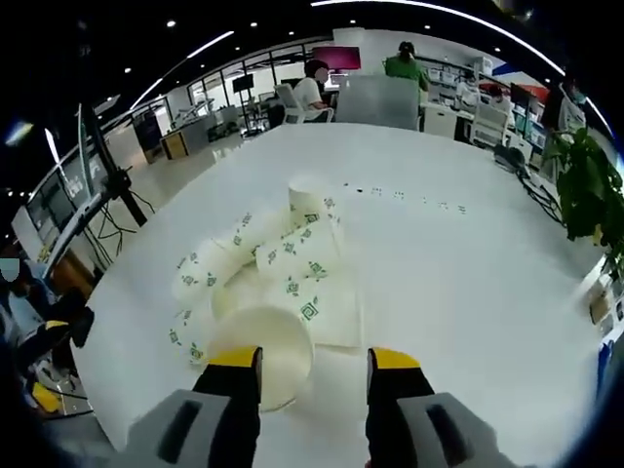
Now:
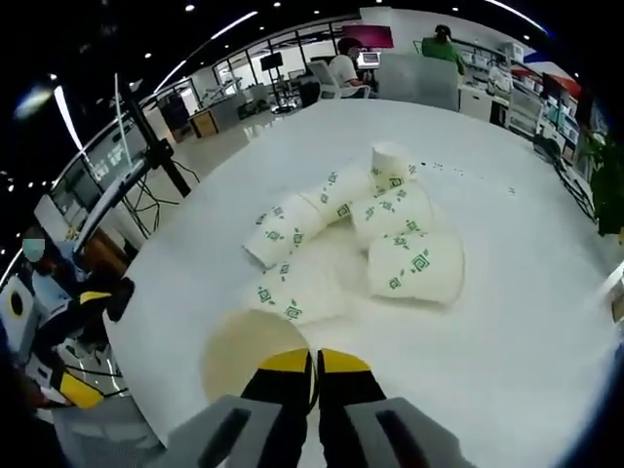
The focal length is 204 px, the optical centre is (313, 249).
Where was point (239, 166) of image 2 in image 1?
[188, 199]
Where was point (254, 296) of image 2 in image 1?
[168, 337]
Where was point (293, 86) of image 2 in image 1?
[263, 108]
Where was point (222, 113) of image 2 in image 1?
[193, 135]
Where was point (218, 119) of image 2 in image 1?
[189, 141]
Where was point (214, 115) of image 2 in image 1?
[184, 137]
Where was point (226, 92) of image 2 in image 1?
[198, 113]
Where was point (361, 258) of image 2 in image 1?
hidden
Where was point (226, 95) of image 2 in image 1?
[198, 116]
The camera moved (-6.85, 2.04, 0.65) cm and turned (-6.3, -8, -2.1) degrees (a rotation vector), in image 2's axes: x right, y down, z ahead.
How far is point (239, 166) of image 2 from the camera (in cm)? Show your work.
In image 1: (188, 199)
Lens distortion: too large to triangulate
Estimated depth ≈ 47.1 cm
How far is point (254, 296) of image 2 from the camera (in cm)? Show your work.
In image 1: (168, 337)
Lens distortion: too large to triangulate
Estimated depth ≈ 16.5 cm
